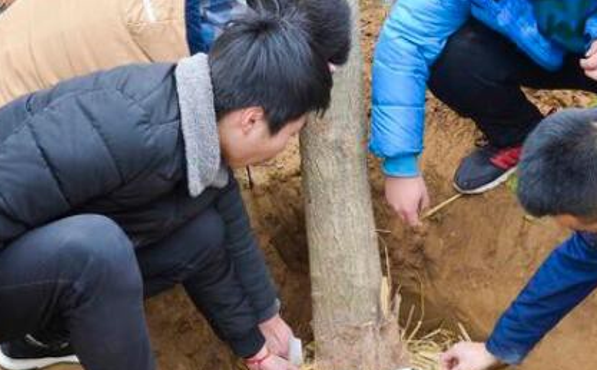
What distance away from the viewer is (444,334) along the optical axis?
3469 mm

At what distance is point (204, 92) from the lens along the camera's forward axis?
6.80 ft

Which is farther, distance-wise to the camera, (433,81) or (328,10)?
(433,81)

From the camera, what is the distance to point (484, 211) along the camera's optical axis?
3.36 metres

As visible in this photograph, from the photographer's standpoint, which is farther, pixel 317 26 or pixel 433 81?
pixel 433 81

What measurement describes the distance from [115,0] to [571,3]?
1311 mm

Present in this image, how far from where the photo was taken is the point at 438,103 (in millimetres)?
3649

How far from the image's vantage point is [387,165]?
9.56 feet

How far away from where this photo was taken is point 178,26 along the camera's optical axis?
2.40 meters

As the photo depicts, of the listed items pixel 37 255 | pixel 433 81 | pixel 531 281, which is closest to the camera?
pixel 37 255

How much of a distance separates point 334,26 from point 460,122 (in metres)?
1.39

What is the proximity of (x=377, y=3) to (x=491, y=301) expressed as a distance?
5.17 ft

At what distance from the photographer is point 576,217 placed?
2.00 metres

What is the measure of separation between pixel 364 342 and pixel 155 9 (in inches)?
46.0

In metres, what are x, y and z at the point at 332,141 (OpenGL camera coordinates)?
(0.10, 0.13, -2.74)

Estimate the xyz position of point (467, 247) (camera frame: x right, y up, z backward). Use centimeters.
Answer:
(62, -23, -340)

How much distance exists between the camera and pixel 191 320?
125 inches

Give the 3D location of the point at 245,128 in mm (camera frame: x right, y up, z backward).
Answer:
(-120, 129, -2128)

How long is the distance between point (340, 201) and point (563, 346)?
960mm

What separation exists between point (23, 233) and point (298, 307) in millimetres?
1714

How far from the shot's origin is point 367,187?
2.83 meters

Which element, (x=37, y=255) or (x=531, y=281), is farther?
(x=531, y=281)

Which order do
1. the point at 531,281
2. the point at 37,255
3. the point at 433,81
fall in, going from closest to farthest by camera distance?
the point at 37,255, the point at 531,281, the point at 433,81
